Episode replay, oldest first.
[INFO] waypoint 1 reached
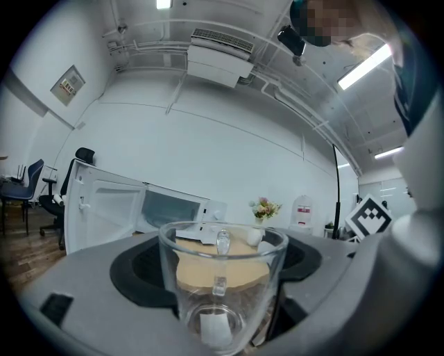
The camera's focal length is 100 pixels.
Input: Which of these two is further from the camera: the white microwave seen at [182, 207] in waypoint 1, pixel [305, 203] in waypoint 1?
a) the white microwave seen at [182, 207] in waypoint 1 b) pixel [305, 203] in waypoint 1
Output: b
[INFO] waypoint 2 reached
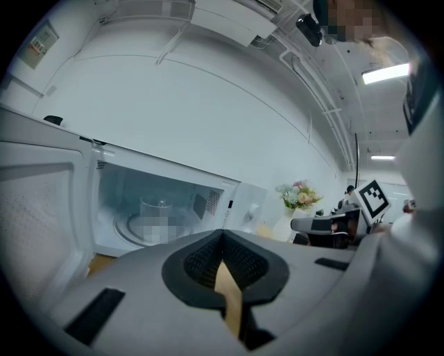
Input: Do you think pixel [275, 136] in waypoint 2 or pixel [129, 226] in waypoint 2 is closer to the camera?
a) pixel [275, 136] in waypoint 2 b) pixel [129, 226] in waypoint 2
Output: b
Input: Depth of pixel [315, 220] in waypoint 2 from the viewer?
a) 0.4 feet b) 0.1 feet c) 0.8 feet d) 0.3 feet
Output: a
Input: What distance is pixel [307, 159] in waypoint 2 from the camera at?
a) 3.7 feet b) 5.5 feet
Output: b
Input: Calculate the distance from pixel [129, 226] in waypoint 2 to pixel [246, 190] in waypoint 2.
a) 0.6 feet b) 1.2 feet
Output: b
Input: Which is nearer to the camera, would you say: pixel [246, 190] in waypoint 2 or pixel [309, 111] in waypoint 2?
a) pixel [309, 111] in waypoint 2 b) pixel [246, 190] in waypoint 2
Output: b
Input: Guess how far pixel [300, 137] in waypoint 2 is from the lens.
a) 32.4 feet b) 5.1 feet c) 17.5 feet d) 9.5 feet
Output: b
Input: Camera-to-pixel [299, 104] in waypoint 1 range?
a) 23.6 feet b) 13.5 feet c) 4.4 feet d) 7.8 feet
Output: c
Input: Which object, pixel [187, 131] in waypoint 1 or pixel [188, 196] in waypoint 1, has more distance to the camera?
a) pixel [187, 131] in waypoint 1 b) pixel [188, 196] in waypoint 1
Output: a
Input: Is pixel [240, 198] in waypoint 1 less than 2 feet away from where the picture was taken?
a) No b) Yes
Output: a
